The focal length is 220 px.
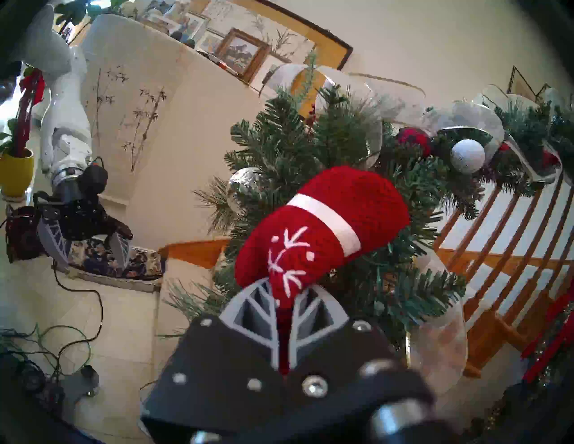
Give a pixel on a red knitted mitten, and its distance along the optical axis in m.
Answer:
[323,223], 0.101 m

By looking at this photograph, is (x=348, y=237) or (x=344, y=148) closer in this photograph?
(x=348, y=237)

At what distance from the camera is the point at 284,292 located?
0.090 metres

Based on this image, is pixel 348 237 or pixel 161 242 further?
pixel 161 242

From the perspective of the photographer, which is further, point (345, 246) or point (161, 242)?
point (161, 242)

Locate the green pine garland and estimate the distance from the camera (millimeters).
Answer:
(341, 149), 212 millimeters

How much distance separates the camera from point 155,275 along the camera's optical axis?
1412 millimetres

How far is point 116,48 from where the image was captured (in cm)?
96.3

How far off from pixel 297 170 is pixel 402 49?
6.603ft

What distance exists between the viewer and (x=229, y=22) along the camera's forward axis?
55.04 inches

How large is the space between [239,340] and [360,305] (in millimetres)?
170

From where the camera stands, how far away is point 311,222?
0.332 feet

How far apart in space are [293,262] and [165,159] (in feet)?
4.994

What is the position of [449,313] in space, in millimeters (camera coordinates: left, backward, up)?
(-147, -171, -83)

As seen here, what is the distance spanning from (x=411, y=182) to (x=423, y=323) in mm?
117

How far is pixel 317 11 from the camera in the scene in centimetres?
143.3

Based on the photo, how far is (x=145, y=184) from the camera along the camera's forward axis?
136.2 cm

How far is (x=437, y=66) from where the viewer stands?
1.497m

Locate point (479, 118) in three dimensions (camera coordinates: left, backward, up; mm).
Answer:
(-351, -320, 182)
